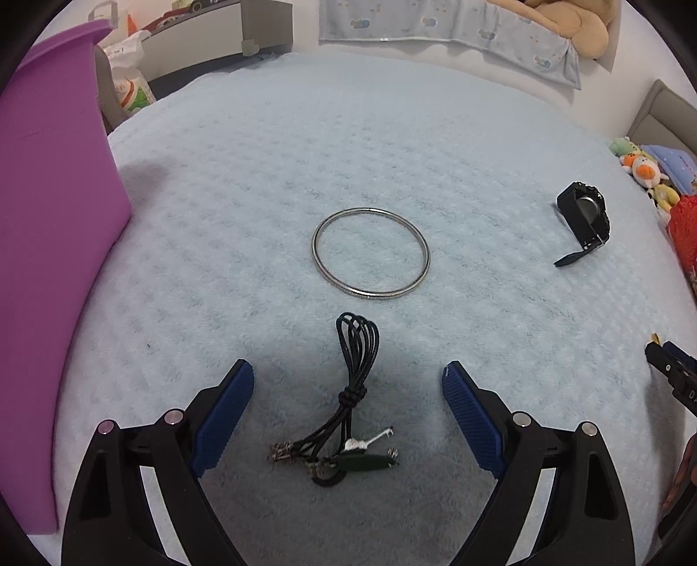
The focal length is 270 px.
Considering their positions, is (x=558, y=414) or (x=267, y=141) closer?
(x=558, y=414)

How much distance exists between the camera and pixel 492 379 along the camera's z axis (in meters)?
0.115

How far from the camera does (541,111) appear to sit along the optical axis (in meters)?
0.538

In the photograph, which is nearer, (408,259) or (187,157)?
(408,259)

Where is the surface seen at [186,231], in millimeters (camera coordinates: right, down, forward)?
(-116, -43, 163)

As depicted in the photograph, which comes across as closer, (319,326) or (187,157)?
(319,326)

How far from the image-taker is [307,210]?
17.6cm

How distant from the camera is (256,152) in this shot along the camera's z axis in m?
0.225

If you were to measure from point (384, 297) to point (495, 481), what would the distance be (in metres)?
0.112

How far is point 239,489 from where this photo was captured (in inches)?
3.28

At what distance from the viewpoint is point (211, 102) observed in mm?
350

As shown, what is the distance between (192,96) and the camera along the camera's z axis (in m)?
0.399

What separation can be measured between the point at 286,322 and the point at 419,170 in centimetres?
17.5

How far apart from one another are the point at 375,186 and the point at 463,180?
0.086m

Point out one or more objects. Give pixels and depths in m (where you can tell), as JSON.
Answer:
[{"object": "purple box", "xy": [52, 226]}, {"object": "blanket", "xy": [262, 174], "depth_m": 0.201}, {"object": "black cord necklace", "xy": [349, 405]}, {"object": "black watch", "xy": [583, 218]}, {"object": "silver bangle", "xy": [371, 254]}]

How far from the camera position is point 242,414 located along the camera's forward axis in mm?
103

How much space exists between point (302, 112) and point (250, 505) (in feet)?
1.267

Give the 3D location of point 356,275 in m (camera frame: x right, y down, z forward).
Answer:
(0.004, -0.009, 0.147)
